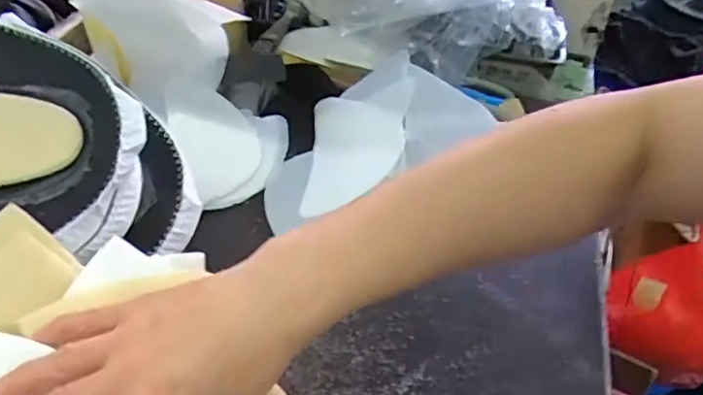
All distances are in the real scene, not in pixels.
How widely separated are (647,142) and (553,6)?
0.339 meters

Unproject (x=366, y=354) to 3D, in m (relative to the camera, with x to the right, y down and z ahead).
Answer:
(0.009, 0.098, 0.363)

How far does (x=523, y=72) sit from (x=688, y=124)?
0.924 ft

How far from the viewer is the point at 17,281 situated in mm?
305

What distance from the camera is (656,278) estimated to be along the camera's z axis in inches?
29.97

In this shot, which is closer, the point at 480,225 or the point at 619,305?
the point at 480,225

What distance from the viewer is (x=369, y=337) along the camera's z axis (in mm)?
373

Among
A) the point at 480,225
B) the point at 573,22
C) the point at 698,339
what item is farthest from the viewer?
the point at 698,339

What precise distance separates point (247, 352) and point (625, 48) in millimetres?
1177

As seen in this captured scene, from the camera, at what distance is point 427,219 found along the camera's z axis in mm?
300

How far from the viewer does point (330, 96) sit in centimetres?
54.7

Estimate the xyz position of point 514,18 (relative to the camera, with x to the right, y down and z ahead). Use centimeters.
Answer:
(15.0, -16.6, 55.6)

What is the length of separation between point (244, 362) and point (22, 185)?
192 mm

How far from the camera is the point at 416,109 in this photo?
0.508 meters

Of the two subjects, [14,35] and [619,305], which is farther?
[619,305]

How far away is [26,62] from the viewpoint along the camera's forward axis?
1.232 ft

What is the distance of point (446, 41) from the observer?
533 millimetres

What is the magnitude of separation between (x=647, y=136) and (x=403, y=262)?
135 millimetres

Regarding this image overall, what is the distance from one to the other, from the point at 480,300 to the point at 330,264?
16.4 cm

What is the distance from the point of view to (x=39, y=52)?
0.377 meters

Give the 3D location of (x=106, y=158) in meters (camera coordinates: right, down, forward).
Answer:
(-0.151, -0.024, 0.348)

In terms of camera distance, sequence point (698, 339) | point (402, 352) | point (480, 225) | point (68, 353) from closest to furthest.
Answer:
point (68, 353) < point (480, 225) < point (402, 352) < point (698, 339)

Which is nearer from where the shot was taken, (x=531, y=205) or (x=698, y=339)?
(x=531, y=205)
